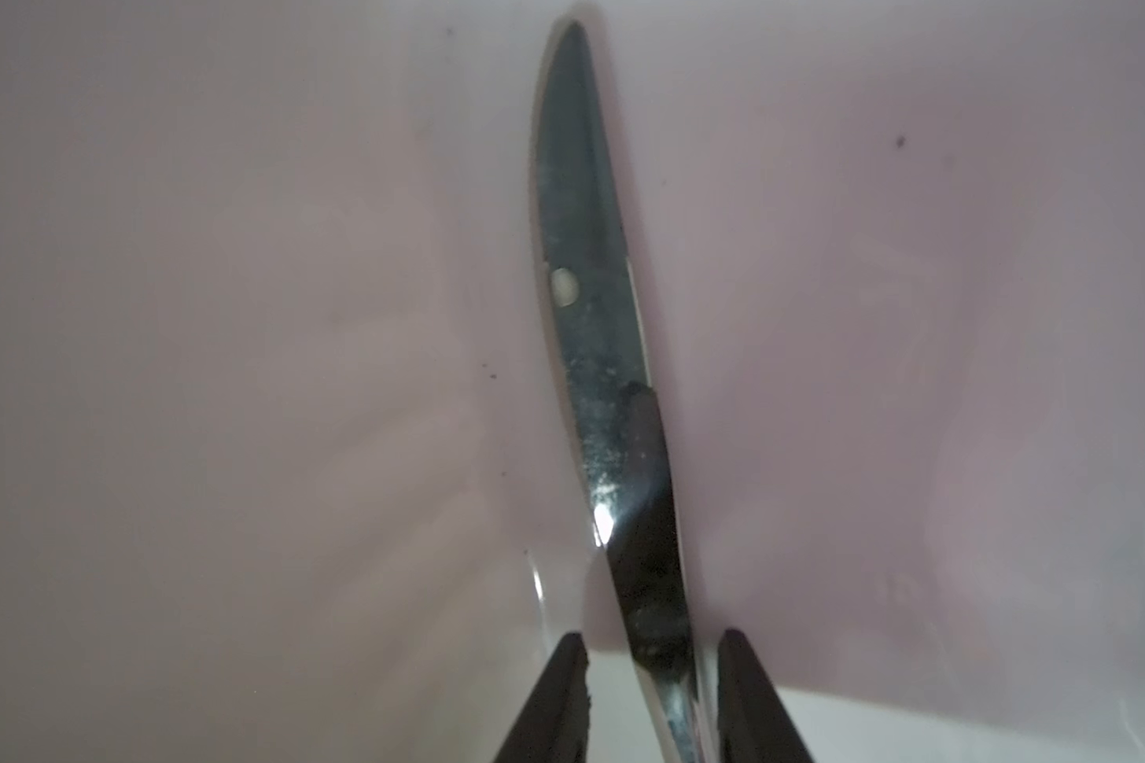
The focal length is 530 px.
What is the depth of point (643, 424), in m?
0.09
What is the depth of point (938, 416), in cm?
7.8
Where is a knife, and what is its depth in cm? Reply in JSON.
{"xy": [594, 306], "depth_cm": 8.2}
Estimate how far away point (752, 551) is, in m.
0.09
